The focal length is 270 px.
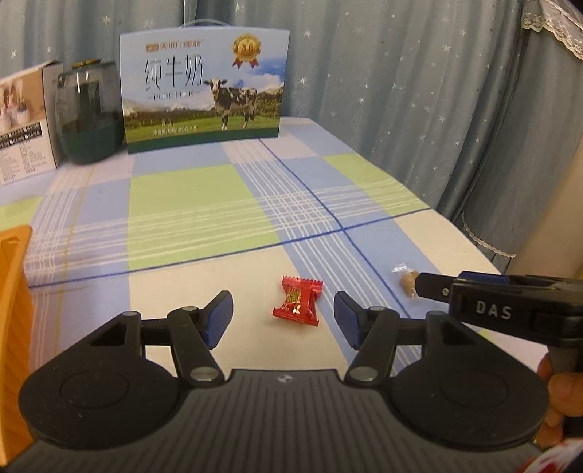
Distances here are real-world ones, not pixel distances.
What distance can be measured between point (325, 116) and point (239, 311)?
0.68m

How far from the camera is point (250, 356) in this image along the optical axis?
0.574 ft

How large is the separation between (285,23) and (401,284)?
62.7 centimetres

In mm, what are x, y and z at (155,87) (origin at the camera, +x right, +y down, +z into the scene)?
(-200, -221, 347)

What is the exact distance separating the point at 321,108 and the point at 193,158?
1.535 ft

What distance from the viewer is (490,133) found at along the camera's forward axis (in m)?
0.94

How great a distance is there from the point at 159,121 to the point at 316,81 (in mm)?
447

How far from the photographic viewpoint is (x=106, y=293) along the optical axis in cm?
19.2

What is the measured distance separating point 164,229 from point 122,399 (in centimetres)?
23.8

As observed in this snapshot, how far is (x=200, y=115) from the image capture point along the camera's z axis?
1.336ft

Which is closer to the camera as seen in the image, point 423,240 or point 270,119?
point 423,240

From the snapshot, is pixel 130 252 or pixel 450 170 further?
pixel 450 170

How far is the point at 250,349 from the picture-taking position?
0.18 m

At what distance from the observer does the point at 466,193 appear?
1.13 m

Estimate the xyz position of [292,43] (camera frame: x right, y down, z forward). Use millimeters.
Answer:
(19, -457, 551)

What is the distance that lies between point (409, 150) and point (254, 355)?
40.52 inches

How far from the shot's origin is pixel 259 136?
474mm

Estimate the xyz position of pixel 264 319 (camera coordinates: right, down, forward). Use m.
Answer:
(-0.015, 0.068, 0.201)

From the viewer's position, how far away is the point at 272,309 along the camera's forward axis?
20.9 cm

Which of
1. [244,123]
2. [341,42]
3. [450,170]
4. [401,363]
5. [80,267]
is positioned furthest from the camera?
[450,170]

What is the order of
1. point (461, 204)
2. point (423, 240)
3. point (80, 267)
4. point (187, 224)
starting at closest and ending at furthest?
1. point (80, 267)
2. point (187, 224)
3. point (423, 240)
4. point (461, 204)

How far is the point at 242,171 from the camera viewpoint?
1.217 feet

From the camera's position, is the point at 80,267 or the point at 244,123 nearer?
the point at 80,267
